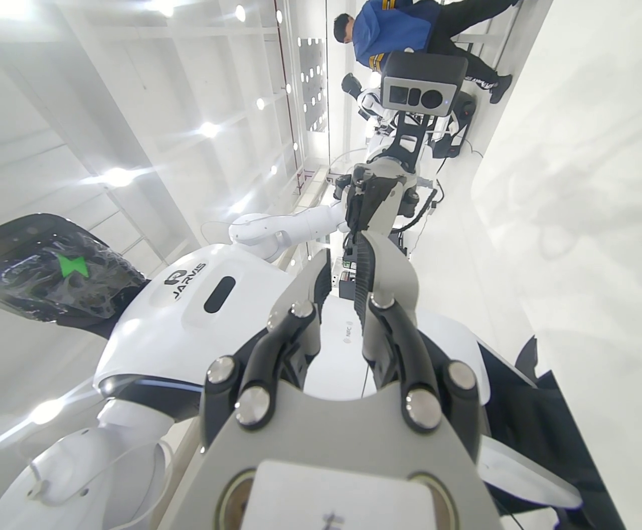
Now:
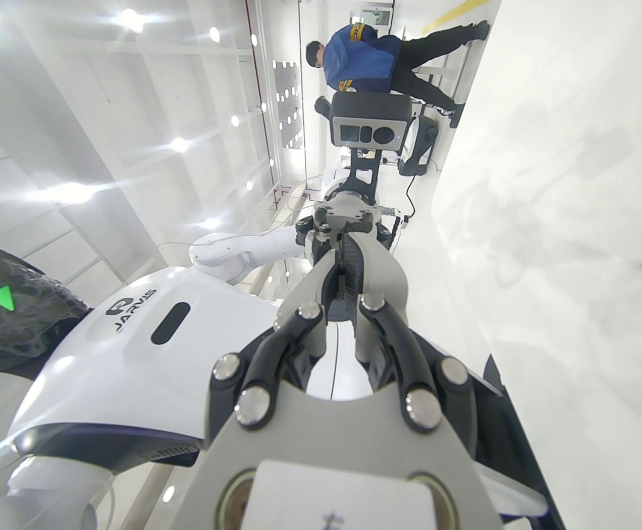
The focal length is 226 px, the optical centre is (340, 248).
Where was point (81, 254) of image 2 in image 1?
[126, 234]
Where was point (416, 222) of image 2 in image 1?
[444, 207]
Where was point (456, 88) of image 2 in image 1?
[500, 57]
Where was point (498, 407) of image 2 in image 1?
[531, 398]
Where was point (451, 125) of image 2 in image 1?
[492, 101]
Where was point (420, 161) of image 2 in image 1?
[453, 142]
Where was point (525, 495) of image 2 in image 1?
[557, 485]
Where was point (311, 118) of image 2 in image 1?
[335, 99]
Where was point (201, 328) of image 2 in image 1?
[246, 301]
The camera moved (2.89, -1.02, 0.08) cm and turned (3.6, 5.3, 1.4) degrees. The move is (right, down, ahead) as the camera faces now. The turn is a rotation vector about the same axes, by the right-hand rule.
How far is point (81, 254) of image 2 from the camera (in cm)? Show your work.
Match in image 1: (126, 234)
Lens distortion: small
Corrected for the turn = (126, 234) rotated by (-3.6, -5.3, -1.4) degrees = (83, 254)
Shift in x = 83 − 81 = 2 px, too small to triangulate
Depth ≈ 283.9 cm
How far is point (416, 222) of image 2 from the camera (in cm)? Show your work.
Match in image 1: (444, 207)
Lens distortion: small
Corrected for the turn = (444, 207) rotated by (-3.6, -5.3, -1.4) degrees = (418, 221)
Shift in x = 418 − 416 = 2 px, too small to triangulate
Depth ≈ 332.8 cm
